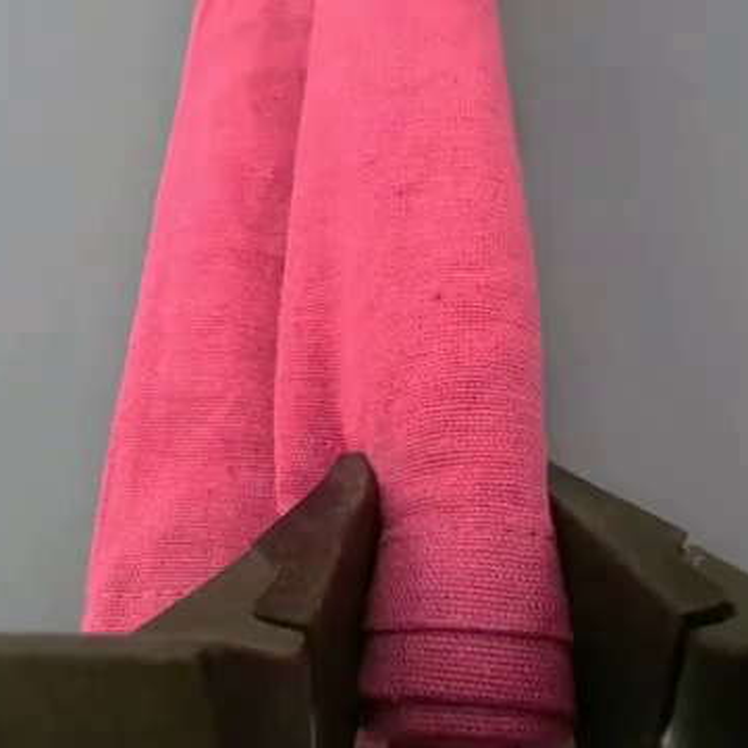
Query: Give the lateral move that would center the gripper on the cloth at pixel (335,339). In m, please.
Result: left 0.02m
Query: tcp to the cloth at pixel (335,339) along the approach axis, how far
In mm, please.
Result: about 10mm
